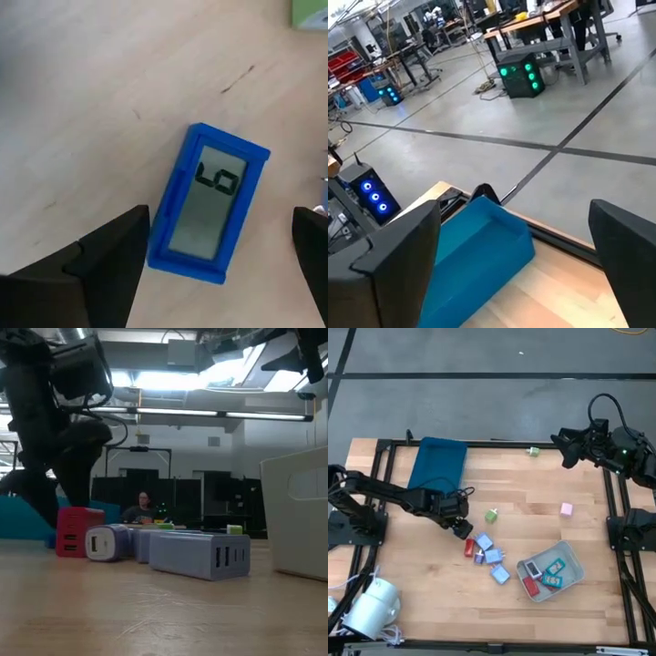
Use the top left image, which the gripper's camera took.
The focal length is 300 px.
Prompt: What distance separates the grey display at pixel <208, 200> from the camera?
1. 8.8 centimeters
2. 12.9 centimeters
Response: 2

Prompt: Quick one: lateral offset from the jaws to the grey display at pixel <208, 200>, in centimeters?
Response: Left by 0.3 centimeters

